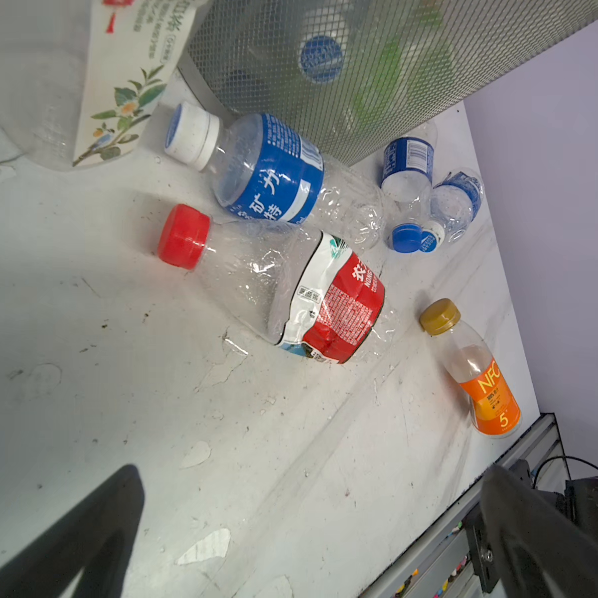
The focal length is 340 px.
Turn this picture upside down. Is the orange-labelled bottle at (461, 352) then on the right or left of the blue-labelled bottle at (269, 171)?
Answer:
left
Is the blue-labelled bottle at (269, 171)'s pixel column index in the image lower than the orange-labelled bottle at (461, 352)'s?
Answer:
yes
